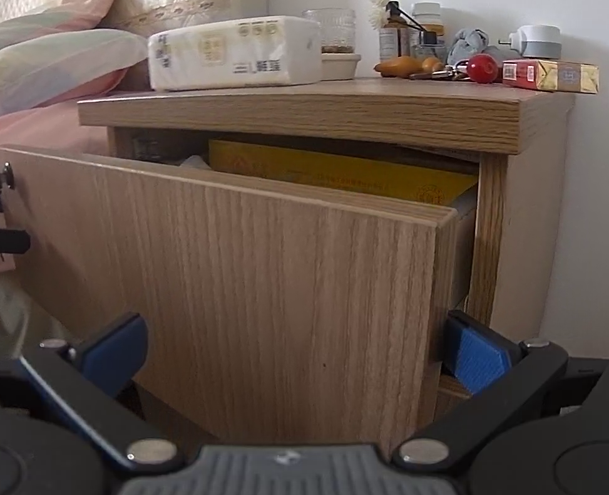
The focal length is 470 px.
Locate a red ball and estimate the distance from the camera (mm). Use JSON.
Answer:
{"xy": [482, 67], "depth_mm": 385}

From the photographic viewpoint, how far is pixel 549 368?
80 millimetres

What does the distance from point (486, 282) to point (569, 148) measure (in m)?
0.430

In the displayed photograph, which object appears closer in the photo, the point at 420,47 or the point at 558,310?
the point at 420,47

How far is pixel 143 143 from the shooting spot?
0.397 meters

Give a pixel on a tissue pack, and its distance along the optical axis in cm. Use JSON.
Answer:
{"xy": [235, 60], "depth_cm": 33.8}

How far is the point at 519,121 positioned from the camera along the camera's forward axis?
180mm

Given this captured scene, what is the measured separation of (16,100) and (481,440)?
2.132 ft

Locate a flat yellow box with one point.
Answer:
(345, 176)

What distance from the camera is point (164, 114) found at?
31.7 cm

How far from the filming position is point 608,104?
0.484 meters

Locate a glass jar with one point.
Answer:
[332,32]

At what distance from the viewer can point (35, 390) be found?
77mm

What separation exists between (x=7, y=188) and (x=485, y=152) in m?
0.341

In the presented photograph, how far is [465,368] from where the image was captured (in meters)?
0.108

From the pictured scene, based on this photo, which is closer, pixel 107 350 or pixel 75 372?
pixel 75 372

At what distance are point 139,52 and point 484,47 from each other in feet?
1.497

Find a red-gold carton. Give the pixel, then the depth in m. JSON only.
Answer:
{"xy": [551, 76], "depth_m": 0.267}

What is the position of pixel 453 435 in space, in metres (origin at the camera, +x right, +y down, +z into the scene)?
(0.022, 0.028, 0.064)

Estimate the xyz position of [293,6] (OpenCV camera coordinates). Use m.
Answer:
(-0.017, -0.404, 0.712)

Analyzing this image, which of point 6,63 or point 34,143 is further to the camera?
point 6,63

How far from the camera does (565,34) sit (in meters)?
0.484
